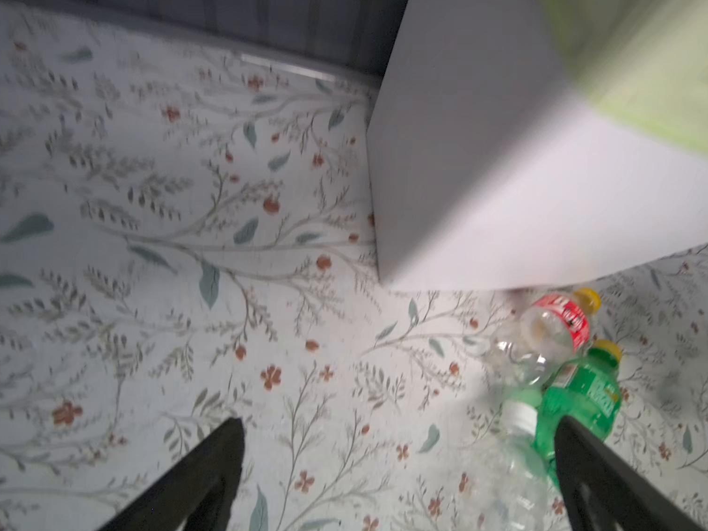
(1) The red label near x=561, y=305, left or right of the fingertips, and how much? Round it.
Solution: 17 centimetres to the right.
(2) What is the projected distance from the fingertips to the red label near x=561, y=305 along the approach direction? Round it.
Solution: The red label near x=561, y=305: 21 centimetres.
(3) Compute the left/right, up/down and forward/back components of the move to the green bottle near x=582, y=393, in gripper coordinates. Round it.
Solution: You'd move 18 centimetres to the right, 16 centimetres down and 15 centimetres forward.
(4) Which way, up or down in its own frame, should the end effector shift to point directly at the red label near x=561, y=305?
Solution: In the tool frame, pointing straight at the red label near x=561, y=305 requires the gripper to move down.
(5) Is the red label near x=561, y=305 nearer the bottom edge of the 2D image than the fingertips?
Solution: No.
